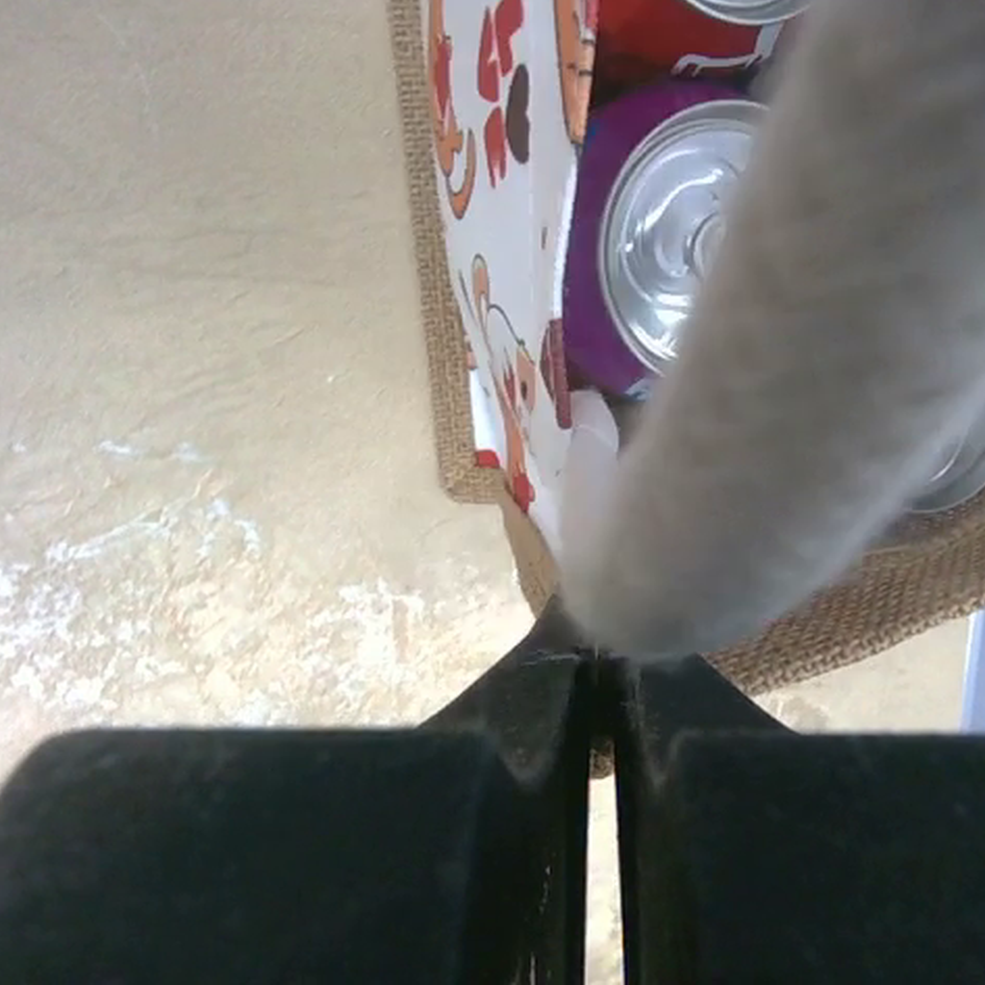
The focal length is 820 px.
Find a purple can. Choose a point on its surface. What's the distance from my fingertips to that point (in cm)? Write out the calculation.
Where the fingertips would meet: at (603, 583), depth ≈ 15.0 cm
Purple can: at (667, 146), depth ≈ 14.9 cm
Ahead = object depth - fingertip depth = 14.9 - 15.0 = -0.1 cm
Right of the fingertips ≈ 1.2 cm
Down from the fingertips ≈ -8.0 cm
Straight-line distance = sqrt(ahead^2 + right^2 + down^2) = sqrt((-0.1)^2 + 1.2^2 + (-8.0)^2) = 8.1 cm
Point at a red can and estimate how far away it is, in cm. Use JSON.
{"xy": [694, 32], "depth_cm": 14.6}
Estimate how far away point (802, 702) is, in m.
0.358
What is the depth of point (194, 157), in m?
0.216
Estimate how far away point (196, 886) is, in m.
0.031
